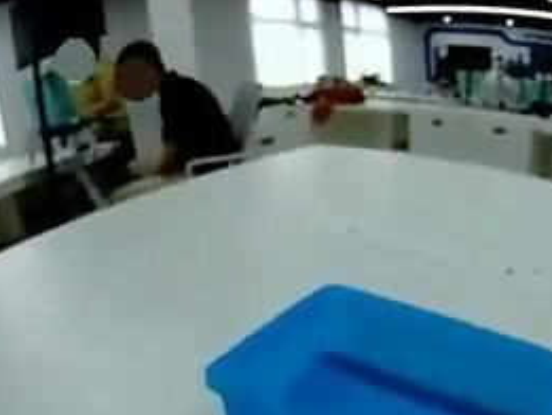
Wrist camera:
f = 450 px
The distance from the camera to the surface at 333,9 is 599.9 cm.
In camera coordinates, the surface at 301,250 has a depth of 49.7 cm.
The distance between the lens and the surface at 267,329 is 24.9 cm.
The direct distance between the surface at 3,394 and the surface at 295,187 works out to 58.1 cm.
